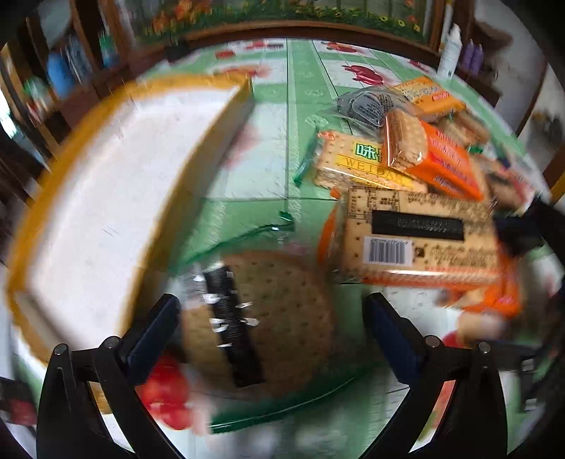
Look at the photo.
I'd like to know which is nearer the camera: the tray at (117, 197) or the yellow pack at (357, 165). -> Should be the yellow pack.
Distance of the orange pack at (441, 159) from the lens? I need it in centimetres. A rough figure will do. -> It's 11 cm away.
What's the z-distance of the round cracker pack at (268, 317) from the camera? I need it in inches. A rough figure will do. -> About 4 in.
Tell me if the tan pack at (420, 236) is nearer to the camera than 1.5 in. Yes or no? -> No
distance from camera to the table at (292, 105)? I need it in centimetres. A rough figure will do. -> Estimated at 21 cm.
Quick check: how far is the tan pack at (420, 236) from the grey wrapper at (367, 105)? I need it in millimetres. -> 123 mm
